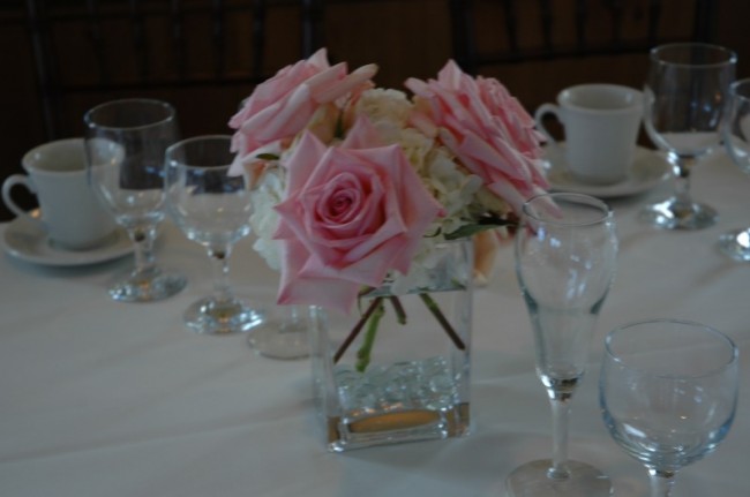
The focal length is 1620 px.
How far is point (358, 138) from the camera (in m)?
1.107
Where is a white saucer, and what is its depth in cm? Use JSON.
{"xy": [629, 186], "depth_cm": 154.4}
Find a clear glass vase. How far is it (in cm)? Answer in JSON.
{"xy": [398, 358], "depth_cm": 121.2}
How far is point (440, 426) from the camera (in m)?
1.213
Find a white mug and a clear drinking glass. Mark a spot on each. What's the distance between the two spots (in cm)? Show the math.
White mug: pixel (597, 129), depth ~ 152.8 cm
Clear drinking glass: pixel (134, 185), depth ~ 140.5 cm
Offset in the image plane ~ 42.2 cm
Depth offset = 152.8 - 140.5 = 12.3 cm
Distance = sqrt(offset in the image plane**2 + depth offset**2) = sqrt(42.2**2 + 12.3**2) = 44.0 cm
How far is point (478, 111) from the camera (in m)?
1.139
